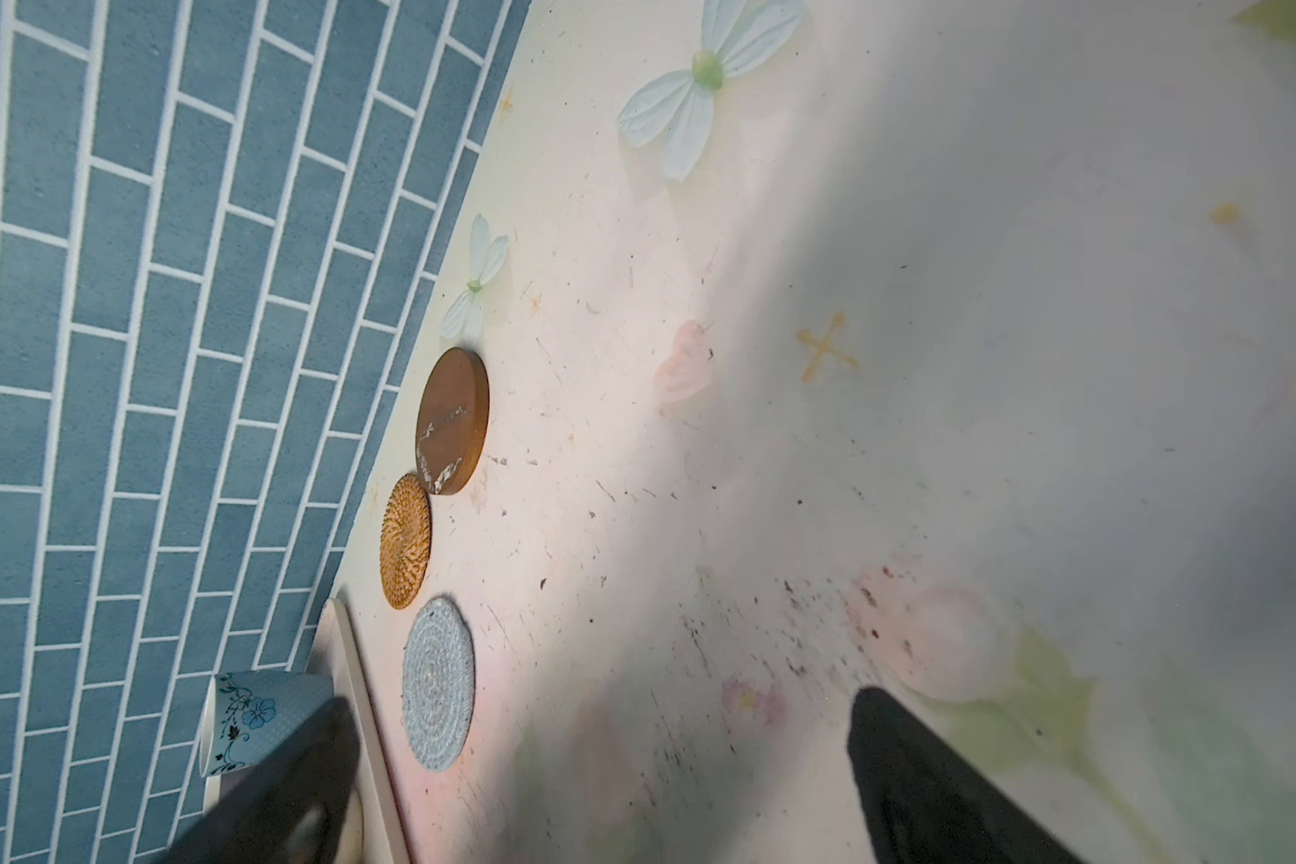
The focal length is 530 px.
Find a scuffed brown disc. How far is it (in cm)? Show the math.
Pixel: (452, 421)
Endpoints: (444, 494), (460, 347)
Size in the image = √((460 - 444)² + (494 - 347)²) = 148 px
Physical size ≈ 10.7 cm
Depth = focal length × physical size / size in the image = 530 × 10.7 / 148 = 38.3 cm
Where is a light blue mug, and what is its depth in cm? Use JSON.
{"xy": [257, 718], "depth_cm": 49.5}
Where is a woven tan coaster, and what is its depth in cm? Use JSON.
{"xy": [406, 538], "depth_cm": 45.8}
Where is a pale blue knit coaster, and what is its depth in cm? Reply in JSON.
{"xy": [438, 681], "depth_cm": 36.8}
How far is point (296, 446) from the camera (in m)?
0.564
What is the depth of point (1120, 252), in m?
0.135
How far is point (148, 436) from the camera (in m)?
0.489
